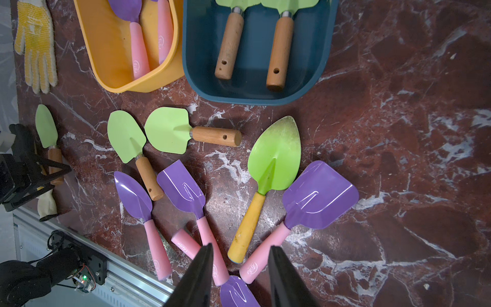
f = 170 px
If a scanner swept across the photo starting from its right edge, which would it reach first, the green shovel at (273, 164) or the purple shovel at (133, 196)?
The green shovel.
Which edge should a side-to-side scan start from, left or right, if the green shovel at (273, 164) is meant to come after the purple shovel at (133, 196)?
Left.
